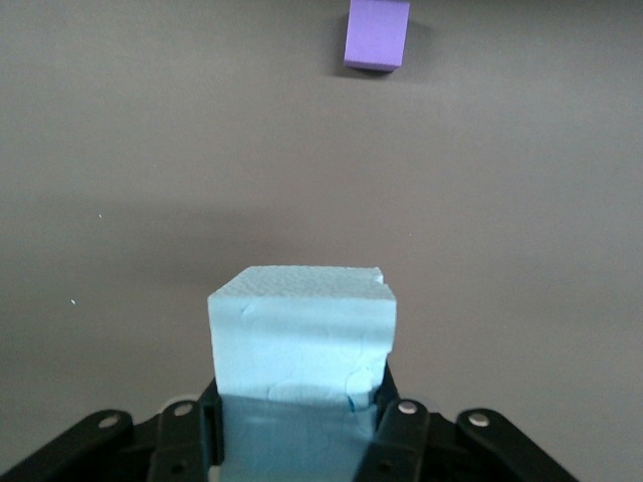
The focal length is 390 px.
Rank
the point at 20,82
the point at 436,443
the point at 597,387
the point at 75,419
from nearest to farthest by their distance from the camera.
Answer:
the point at 436,443 → the point at 20,82 → the point at 597,387 → the point at 75,419

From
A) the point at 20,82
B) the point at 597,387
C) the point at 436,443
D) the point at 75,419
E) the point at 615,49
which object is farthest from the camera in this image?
the point at 75,419

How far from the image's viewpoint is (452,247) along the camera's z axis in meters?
0.523

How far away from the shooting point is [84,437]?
0.103 meters

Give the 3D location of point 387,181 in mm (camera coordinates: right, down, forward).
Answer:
(81, -79, 500)

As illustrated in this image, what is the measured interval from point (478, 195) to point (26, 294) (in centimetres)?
66.1

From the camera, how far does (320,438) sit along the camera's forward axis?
120 mm

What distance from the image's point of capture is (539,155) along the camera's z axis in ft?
1.580

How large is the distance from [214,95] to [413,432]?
467 mm

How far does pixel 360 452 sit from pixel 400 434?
0.026 meters

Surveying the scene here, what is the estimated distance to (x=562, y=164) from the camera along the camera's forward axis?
1.587 ft

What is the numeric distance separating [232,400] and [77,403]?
0.668 m

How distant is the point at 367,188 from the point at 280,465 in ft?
1.358

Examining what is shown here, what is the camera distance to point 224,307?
0.115m

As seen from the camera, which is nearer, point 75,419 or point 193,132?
point 193,132

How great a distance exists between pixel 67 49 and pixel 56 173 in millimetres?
156

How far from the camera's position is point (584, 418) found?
597 mm

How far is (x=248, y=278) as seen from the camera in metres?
0.143

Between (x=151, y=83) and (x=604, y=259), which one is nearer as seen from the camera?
(x=151, y=83)

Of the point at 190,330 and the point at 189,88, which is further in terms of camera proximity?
the point at 190,330

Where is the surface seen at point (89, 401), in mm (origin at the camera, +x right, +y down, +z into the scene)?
(-381, 258, 627)

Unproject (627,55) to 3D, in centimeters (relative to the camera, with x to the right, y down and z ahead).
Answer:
(34.9, -21.5, 44.4)

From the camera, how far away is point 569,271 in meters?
0.526
